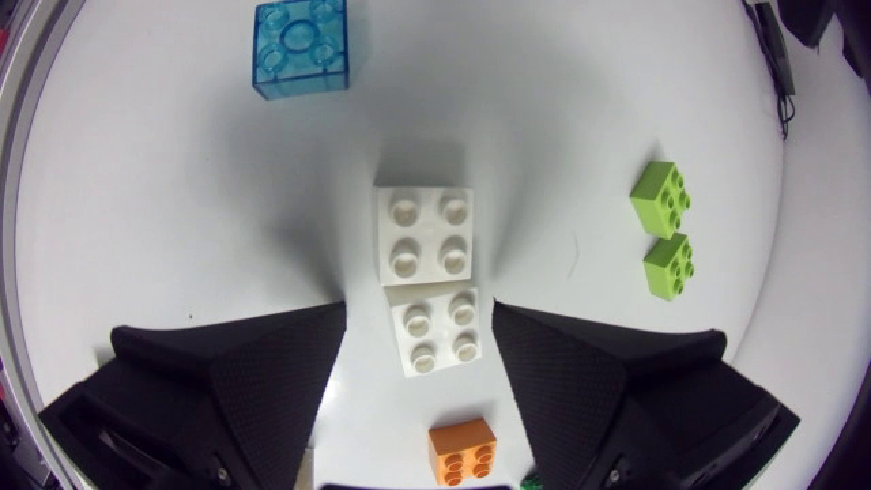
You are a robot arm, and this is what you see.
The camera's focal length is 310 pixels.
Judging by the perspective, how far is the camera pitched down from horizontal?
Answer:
~69°
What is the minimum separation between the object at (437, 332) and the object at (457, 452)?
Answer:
~54 mm
